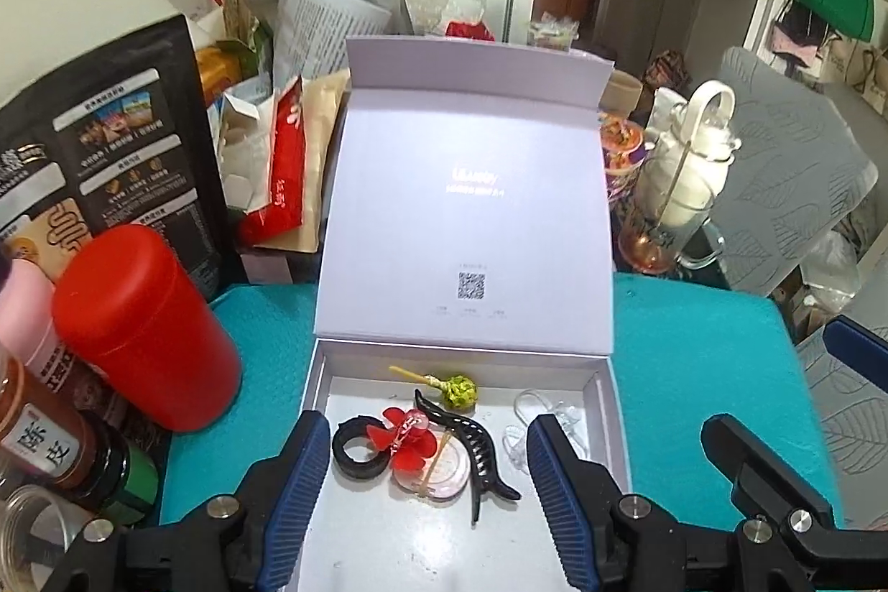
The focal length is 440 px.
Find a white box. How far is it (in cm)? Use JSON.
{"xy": [471, 151], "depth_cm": 33.9}
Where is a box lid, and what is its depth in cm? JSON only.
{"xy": [468, 230], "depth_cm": 32.5}
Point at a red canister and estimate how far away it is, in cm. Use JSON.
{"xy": [128, 310], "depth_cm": 22.1}
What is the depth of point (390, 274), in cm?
31.9
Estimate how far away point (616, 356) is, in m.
0.368
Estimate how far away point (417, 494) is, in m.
0.296
